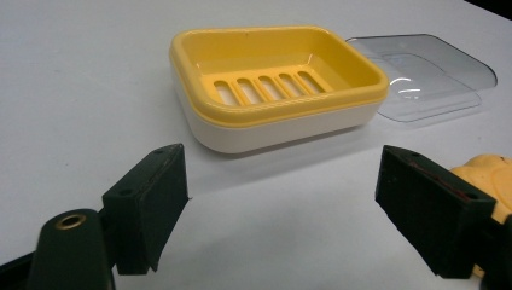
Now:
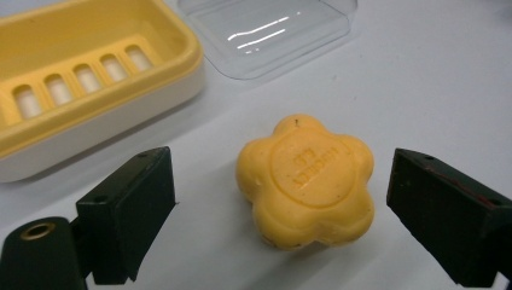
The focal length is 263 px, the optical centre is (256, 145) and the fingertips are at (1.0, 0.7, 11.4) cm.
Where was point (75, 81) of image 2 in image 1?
[263, 88]
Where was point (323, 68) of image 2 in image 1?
[468, 127]
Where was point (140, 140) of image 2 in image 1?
[316, 149]
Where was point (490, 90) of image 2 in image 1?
out of view
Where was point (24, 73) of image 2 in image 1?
[223, 72]
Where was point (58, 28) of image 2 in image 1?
[259, 44]
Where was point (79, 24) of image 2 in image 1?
[272, 45]
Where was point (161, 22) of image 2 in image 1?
[341, 58]
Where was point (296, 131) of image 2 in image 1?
[506, 166]
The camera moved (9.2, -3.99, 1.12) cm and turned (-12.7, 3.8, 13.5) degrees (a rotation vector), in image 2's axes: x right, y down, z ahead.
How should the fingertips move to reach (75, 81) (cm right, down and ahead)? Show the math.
Same point in image 1: (263, 88)
Lens distortion: small
Without the rotation = (263, 88) rotated by (12.7, -3.8, -13.5) degrees = (224, 25)
Parallax in x = 224 - 75 = 149 px
Pixels from centre = 224 - 256 = -32 px
Depth = (focal length · move right - pixels from centre · move ahead) / parallax = (263 · 9.2 - (-32) · 1.12) / 149 = (2419.6 - (-35.84)) / 149 = 2455.44 / 149 = 16.5 cm
Right of the camera = (x - centre x) · depth / focal length = (75 - 256) · 16.5 / 263 = -11.4 cm
Down from the camera = (y - centre y) · depth / focal length = (81 - 145) · 16.5 / 263 = -4.0 cm
Offset = (right, down, depth) - fingertips = (-11.4, -4.0, 16.5) - (1.0, 0.7, 11.4) = (-12.4, -4.7, 5.1) cm
Would closing now pinch that exact spot? no
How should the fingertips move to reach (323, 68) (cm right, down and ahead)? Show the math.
Same point in image 1: (468, 127)
Lens distortion: small
Without the rotation = (468, 127) rotated by (12.7, -3.8, -13.5) degrees = (436, 21)
Parallax in x = 436 - 323 = 113 px
Pixels from centre = 436 - 256 = 180 px
Depth = (focal length · move right - pixels from centre · move ahead) / parallax = (263 · 9.2 - 180 · 1.12) / 113 = (2419.6 - 201.6) / 113 = 2218 / 113 = 19.6 cm
Right of the camera = (x - centre x) · depth / focal length = (323 - 256) · 19.6 / 263 = 5.0 cm
Down from the camera = (y - centre y) · depth / focal length = (68 - 145) · 19.6 / 263 = -5.7 cm
Offset = (right, down, depth) - fingertips = (5.0, -5.7, 19.6) - (1.0, 0.7, 11.4) = (4.0, -6.4, 8.2) cm
Would closing now pinch that exact spot? no
